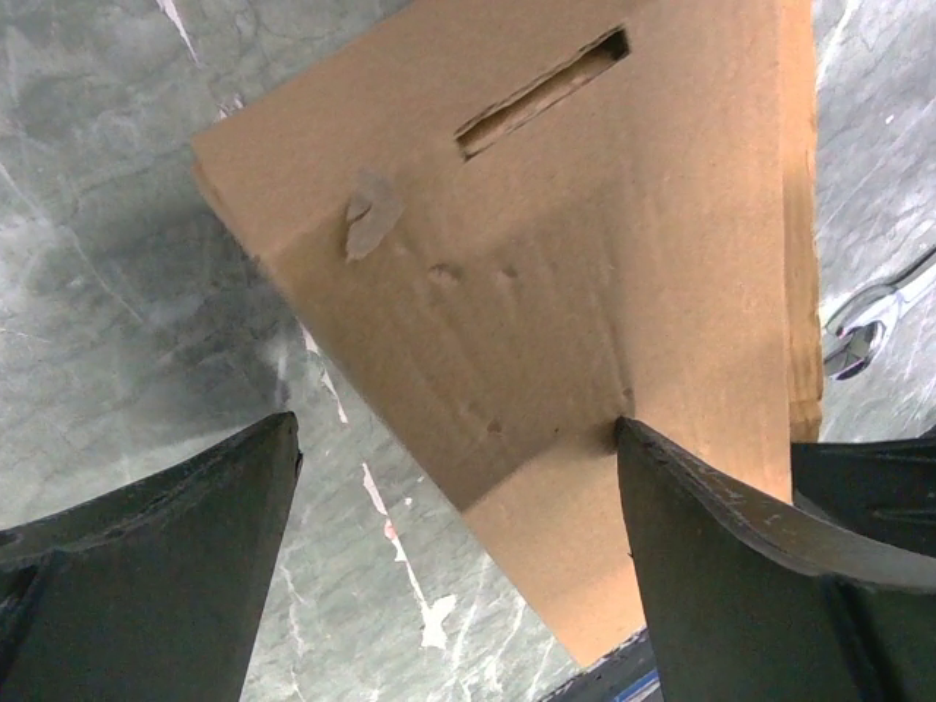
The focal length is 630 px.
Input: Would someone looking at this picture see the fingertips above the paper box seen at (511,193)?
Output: no
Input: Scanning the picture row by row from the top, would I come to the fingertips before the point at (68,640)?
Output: yes
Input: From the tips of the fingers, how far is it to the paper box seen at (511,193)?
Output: 6.7cm
